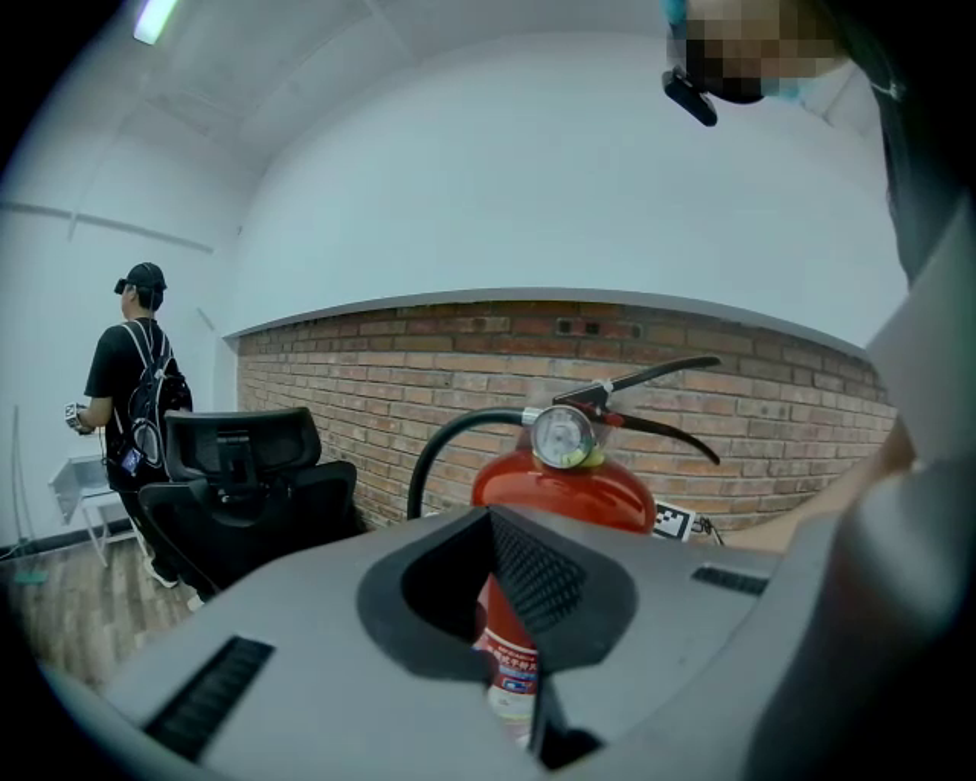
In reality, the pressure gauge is 3.6 cm wide.
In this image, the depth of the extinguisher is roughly 12.9 cm.
